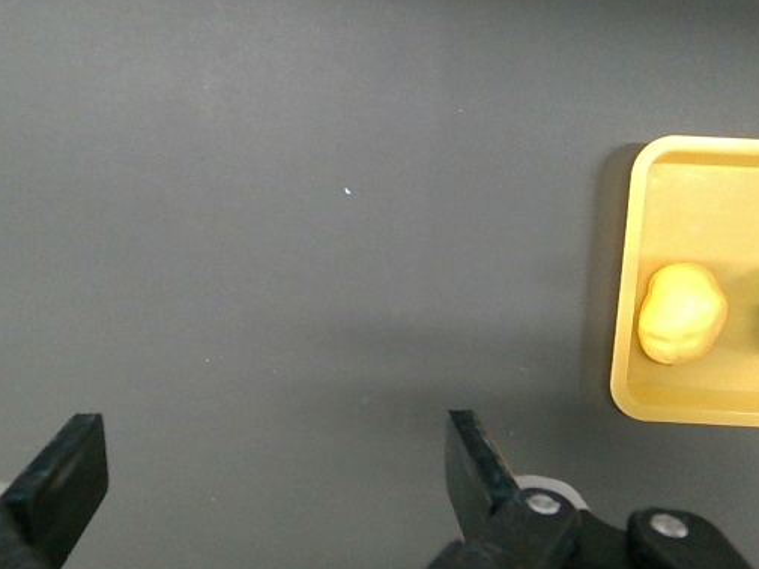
To be horizontally centred in the wrist-camera photo, does the small lumpy yellow-tan potato need to move right or left?
(A) right
(B) left
-> B
Relative to the small lumpy yellow-tan potato seen at x=686, y=305, how far left/right, up/down and forward/back is the tray seen at x=708, y=204, using the camera's directions?
(A) right: 1.8 inches, up: 3.5 inches and forward: 1.5 inches
(B) left: 1.8 inches, down: 3.5 inches and forward: 1.5 inches
(C) left: 1.8 inches, up: 3.5 inches and forward: 1.5 inches
(D) right: 1.8 inches, down: 3.5 inches and forward: 1.5 inches
-> A
